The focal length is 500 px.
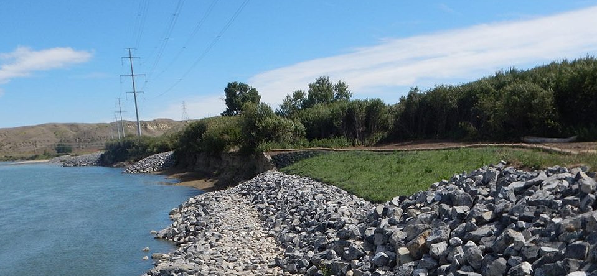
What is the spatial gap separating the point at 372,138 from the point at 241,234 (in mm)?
18223

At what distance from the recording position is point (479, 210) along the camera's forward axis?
7.83m

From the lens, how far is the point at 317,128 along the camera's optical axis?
34291mm

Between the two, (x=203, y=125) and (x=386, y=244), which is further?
(x=203, y=125)

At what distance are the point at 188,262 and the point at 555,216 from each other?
8276 millimetres

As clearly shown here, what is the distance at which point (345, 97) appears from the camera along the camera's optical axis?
53.7 m

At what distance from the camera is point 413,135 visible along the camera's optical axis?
2982 cm

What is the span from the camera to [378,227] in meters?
9.45

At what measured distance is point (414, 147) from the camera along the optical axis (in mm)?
22807

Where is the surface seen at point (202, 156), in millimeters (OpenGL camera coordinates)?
(-8664, -1651, -44895)

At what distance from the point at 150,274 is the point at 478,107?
1865 cm

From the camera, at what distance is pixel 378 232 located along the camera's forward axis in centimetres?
925

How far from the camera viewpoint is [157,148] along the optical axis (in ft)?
213

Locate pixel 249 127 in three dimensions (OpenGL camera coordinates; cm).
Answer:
(-331, 73, -3363)

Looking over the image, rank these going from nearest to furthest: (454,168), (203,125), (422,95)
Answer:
(454,168) < (422,95) < (203,125)

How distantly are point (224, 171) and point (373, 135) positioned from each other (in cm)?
1139

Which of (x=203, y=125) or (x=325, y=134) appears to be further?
(x=203, y=125)

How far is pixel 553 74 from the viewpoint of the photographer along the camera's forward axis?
71.1 feet

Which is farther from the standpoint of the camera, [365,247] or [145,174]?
[145,174]

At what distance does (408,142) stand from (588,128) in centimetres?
1090

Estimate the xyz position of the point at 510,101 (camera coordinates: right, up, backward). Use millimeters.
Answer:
(9184, 1580, -21333)

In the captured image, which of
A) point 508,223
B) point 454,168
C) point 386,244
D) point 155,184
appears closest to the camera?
point 508,223

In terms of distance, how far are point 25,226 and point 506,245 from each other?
20.4m
